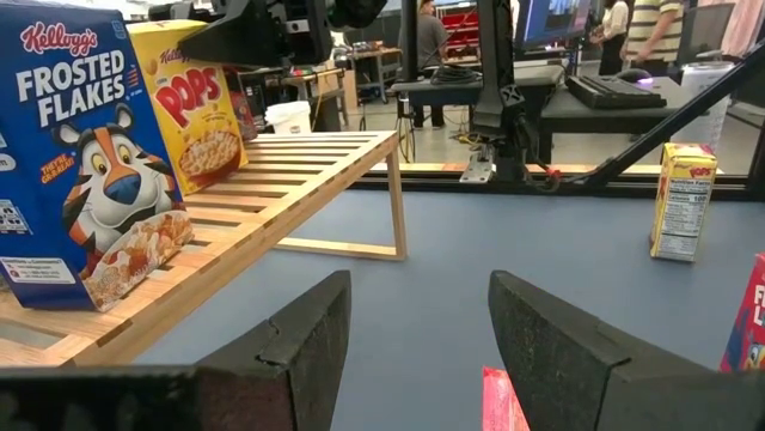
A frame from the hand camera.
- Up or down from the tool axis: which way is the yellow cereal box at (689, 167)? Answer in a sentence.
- You'd move down.
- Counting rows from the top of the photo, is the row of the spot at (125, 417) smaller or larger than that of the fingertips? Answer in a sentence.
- The row number is larger for the spot at (125, 417).
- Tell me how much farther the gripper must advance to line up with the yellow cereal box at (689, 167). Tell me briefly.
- About 0.299 m.
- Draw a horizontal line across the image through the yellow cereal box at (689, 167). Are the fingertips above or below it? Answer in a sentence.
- The fingertips appear below the yellow cereal box at (689, 167) in the image.
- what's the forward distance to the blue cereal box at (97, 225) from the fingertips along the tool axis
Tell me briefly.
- Around 0.055 m to go.
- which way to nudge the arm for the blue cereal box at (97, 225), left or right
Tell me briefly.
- Left!
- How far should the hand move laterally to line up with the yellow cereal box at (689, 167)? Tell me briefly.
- About 0.305 m to the right, I think.
